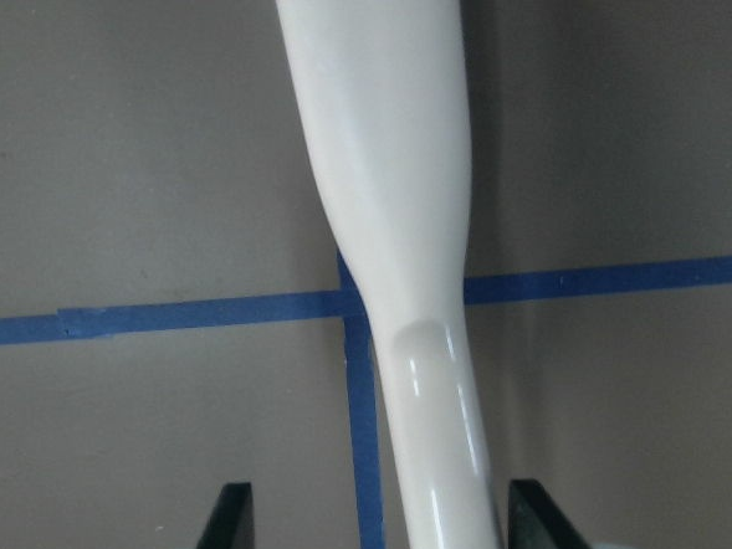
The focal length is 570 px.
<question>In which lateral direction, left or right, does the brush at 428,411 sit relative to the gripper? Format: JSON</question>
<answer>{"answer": "right"}</answer>
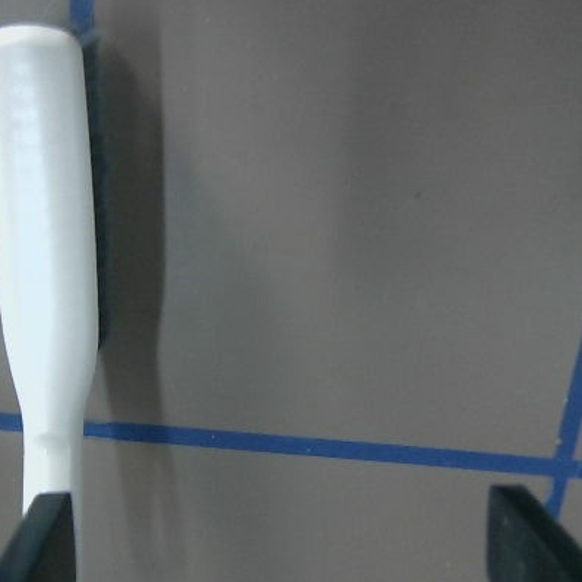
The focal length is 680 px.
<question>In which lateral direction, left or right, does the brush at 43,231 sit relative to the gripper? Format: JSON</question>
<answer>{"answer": "left"}</answer>
